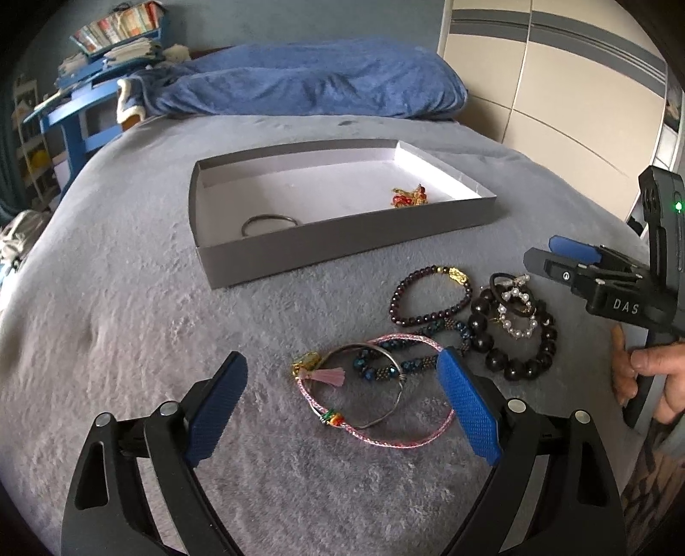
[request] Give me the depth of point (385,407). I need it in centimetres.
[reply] The camera is 11.9 cm from point (385,407).
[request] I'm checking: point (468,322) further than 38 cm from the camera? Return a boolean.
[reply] False
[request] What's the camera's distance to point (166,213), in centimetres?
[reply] It's about 22.8 cm away.
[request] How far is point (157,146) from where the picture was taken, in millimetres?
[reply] I'd estimate 419 mm.
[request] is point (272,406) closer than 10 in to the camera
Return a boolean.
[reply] True
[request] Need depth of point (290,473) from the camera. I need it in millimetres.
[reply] About 91 mm.
